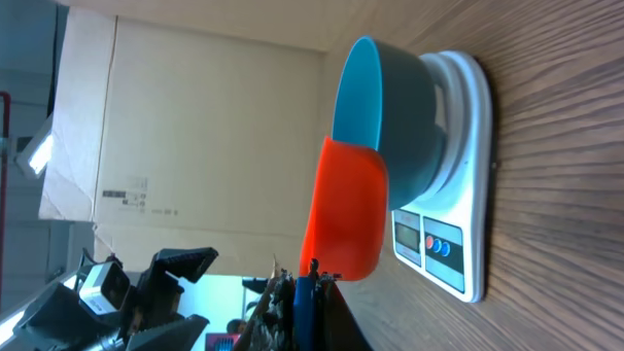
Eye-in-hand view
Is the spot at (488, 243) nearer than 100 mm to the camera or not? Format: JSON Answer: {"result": false}
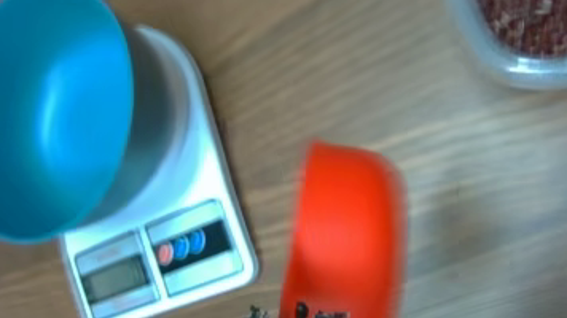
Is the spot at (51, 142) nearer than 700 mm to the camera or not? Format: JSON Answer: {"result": true}
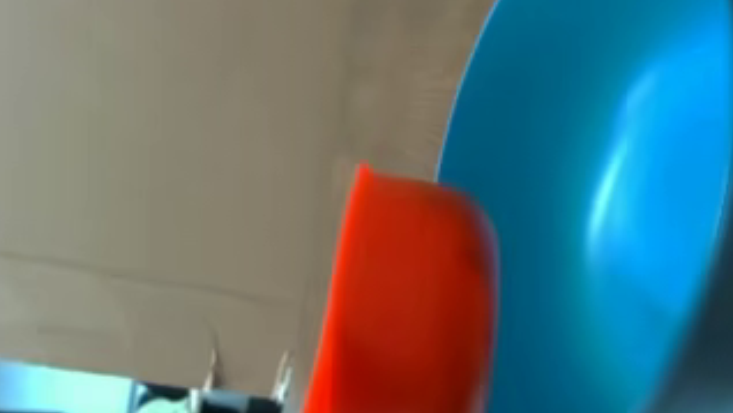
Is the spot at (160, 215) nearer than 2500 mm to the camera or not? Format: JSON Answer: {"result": true}
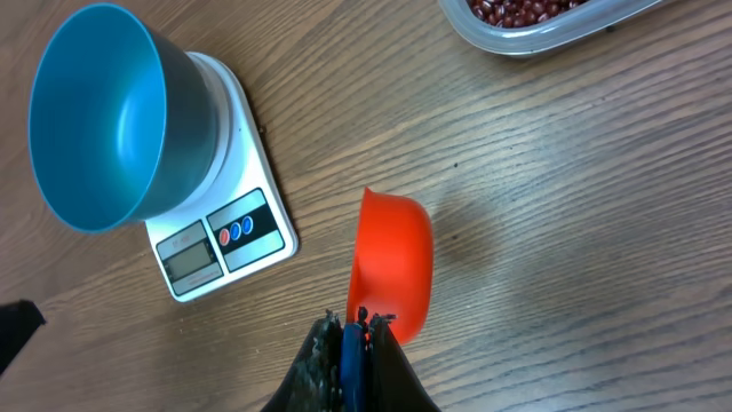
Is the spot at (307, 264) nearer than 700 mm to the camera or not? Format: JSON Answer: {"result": true}
